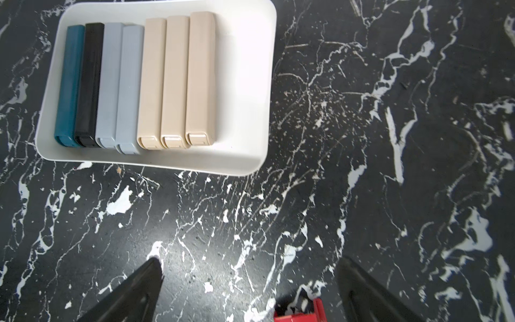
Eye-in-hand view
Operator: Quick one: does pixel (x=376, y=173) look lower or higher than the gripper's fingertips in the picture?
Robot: higher
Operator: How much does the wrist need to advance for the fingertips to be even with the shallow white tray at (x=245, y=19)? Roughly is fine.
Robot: 0.21m
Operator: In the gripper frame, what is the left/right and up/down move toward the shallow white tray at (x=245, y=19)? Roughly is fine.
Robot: left: 0.01m, then up: 0.14m
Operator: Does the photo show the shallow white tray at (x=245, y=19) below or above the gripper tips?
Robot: above
